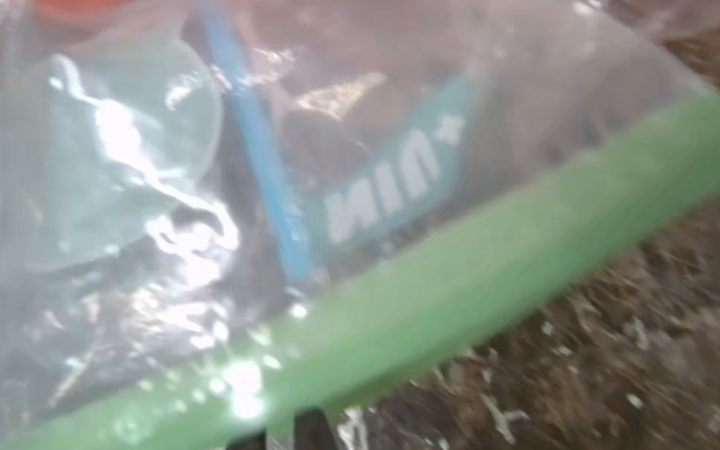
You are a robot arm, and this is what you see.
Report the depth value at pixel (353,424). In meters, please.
0.185 m

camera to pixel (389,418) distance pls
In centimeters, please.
18.5 cm

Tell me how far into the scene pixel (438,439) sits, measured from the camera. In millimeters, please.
184 mm

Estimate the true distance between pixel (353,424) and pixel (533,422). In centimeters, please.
6.0 cm

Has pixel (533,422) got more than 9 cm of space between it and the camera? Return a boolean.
true

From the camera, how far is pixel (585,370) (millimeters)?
185 mm

